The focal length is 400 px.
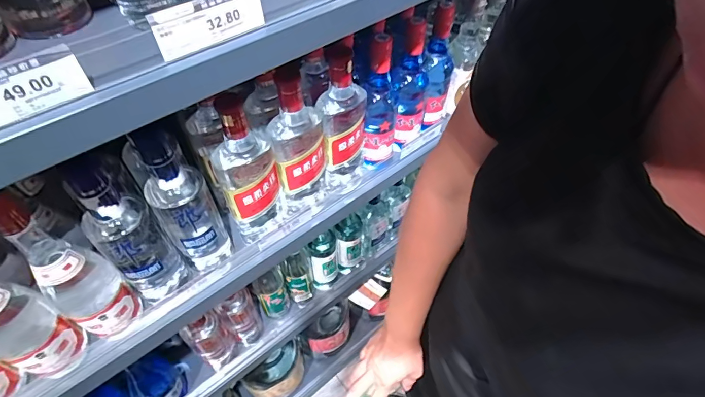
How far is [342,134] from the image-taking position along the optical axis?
607 mm

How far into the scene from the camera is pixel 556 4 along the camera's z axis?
25.5 centimetres

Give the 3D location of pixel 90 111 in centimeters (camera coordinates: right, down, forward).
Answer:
(-20.7, -6.9, 31.8)

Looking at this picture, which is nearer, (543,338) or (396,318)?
(543,338)

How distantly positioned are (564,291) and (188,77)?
0.339 metres

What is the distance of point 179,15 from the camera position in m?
0.335

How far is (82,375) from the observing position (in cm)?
51.9

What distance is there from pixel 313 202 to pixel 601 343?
1.583ft

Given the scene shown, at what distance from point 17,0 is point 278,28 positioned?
229 mm

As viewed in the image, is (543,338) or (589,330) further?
(543,338)

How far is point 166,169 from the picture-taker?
455mm

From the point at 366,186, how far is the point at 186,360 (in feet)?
1.797

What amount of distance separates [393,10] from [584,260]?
35.5 centimetres

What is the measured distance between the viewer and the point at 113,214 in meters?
0.441

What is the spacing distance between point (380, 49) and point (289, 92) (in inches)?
6.40

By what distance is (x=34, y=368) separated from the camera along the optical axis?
18.63 inches

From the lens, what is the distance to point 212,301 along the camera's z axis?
0.598 meters

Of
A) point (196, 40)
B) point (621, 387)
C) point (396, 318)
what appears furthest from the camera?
point (396, 318)

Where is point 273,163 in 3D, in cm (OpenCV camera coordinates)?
(-10.8, -4.8, 55.0)

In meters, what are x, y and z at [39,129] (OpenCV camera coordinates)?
(-0.234, -0.051, 0.300)

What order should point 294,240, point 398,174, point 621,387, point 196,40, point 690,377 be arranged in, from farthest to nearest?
point 398,174, point 294,240, point 196,40, point 621,387, point 690,377

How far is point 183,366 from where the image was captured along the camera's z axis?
0.854 metres

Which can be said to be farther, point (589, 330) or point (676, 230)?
point (589, 330)
